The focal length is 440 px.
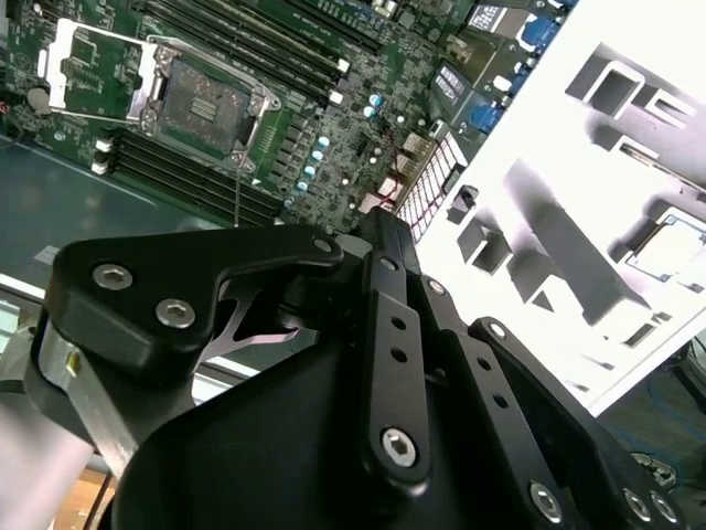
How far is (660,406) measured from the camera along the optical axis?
1.661 meters

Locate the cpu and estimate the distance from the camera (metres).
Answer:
(671,244), 0.374 metres

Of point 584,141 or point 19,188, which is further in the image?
point 584,141

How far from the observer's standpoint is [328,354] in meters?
0.088

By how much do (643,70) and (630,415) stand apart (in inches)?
70.82

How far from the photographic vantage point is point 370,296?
0.101 metres

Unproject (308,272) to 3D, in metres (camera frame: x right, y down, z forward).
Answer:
(-0.011, 0.003, 0.110)

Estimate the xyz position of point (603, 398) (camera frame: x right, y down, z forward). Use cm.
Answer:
(29.6, 16.0, 50.7)

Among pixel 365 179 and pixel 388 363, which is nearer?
pixel 388 363

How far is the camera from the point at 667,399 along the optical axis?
5.373 ft

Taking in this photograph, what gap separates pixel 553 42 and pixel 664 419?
2.041m

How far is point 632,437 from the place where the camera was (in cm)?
176.4

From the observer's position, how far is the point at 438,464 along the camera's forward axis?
75 millimetres

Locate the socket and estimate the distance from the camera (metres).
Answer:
(204, 105), 0.329 metres

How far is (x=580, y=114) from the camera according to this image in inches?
13.26

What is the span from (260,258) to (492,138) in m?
0.130

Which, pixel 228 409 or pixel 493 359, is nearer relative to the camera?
pixel 228 409

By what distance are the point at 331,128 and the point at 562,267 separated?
0.207 metres

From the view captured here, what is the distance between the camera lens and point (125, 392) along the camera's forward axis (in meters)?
0.071
